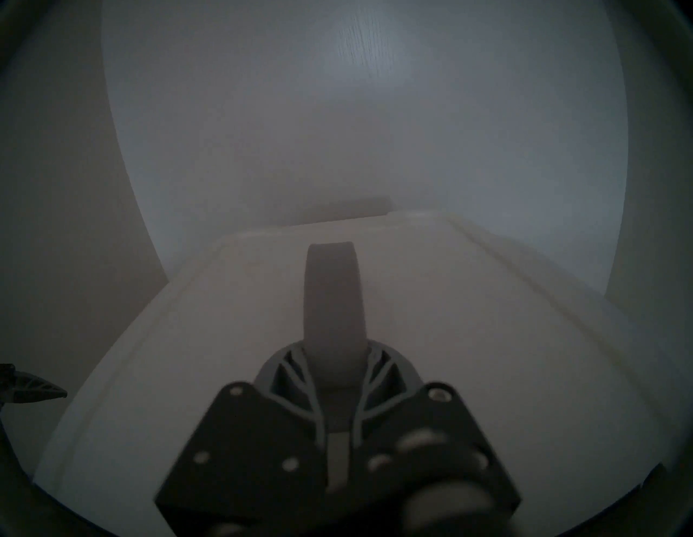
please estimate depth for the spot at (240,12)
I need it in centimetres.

33.0 cm

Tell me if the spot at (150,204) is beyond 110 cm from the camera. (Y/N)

N

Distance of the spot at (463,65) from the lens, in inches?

13.8 in

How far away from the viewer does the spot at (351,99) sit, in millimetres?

383 mm

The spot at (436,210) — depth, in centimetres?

44.7 cm

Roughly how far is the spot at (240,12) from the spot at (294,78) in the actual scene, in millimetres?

142 mm

